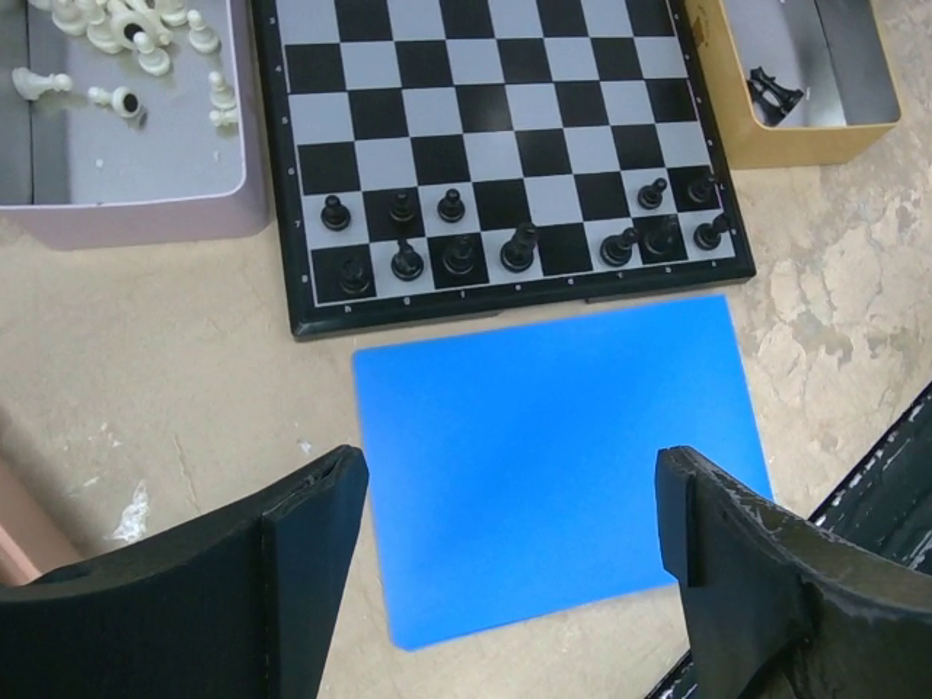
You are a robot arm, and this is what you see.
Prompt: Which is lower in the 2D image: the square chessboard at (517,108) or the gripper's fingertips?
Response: the gripper's fingertips

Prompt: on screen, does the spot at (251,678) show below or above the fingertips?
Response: below

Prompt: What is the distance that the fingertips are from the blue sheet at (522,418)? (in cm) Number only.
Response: 20.7

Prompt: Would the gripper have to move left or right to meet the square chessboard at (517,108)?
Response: left

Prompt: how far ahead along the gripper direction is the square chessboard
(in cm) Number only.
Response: 29.0

